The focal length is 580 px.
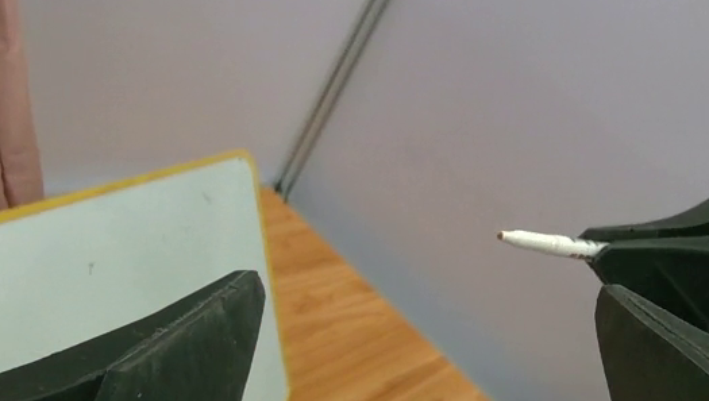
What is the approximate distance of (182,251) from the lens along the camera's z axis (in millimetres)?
488

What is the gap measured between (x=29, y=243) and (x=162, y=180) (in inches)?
4.80

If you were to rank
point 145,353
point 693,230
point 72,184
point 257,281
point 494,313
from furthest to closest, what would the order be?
point 494,313
point 72,184
point 693,230
point 257,281
point 145,353

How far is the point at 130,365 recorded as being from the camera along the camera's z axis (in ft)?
0.297

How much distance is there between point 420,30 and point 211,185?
56.5cm

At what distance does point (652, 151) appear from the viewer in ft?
2.473

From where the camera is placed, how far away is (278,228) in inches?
38.44

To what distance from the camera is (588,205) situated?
81.0 cm

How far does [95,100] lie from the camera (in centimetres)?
77.2

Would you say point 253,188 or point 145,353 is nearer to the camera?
point 145,353

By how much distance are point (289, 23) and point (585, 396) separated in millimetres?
719

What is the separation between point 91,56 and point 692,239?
0.691 m

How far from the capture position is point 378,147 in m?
1.024

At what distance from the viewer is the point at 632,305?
0.117 m

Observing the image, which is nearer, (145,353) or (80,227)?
(145,353)

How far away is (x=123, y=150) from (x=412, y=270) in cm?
47.8

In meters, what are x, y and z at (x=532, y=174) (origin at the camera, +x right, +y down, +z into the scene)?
(0.270, -0.039, 0.858)

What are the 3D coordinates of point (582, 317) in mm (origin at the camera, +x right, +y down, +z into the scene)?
(336, 174, 820)

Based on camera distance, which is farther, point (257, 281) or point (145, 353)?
point (257, 281)

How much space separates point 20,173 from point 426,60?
0.669m

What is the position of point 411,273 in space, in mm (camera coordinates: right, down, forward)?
(99, 126, 995)

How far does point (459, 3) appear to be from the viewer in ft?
3.020

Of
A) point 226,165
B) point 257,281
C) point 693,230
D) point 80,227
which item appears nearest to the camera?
point 257,281
